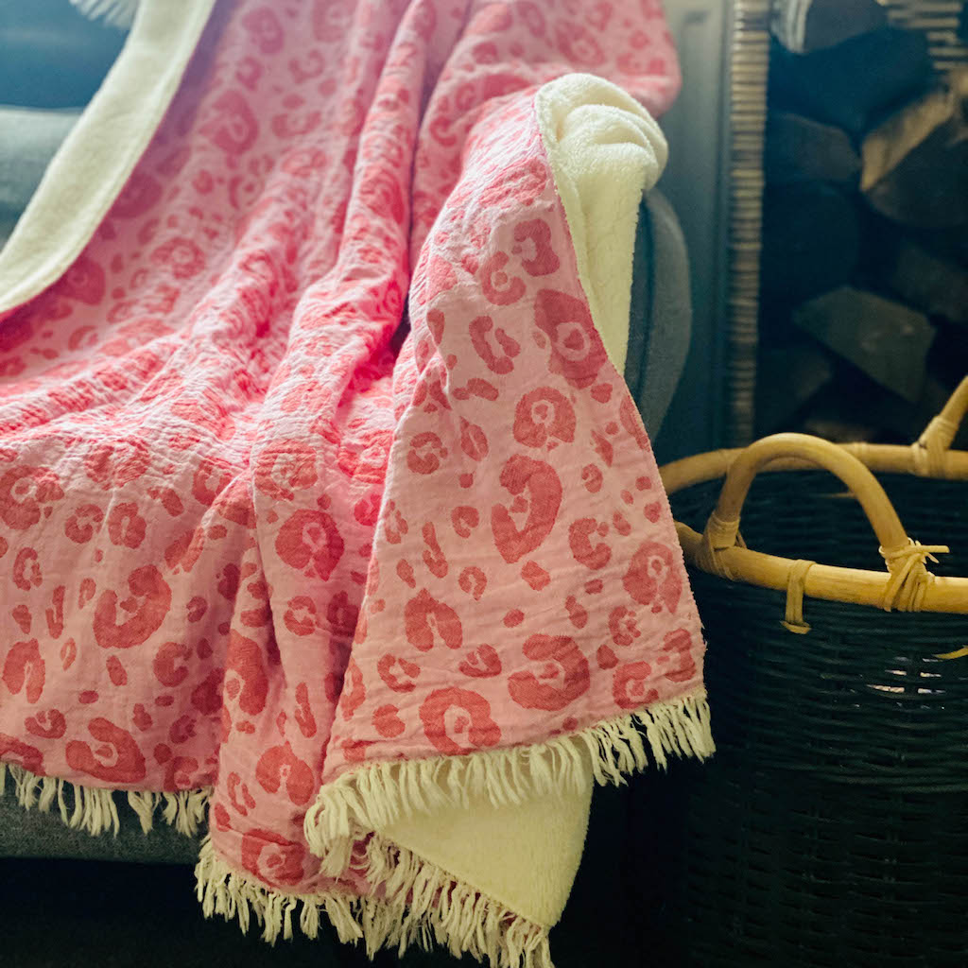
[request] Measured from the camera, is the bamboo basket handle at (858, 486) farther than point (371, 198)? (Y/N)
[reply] N
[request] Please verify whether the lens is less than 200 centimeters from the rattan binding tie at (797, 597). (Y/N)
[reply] Y
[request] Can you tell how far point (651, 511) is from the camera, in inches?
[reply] About 42.8 inches.
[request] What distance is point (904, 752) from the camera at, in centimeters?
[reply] Close to 113.3 centimeters.
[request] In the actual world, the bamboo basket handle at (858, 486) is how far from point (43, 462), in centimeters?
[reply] About 67.4 centimeters, straight-line.
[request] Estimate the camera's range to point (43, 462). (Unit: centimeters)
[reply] It's roughly 119.4 centimeters from the lens.
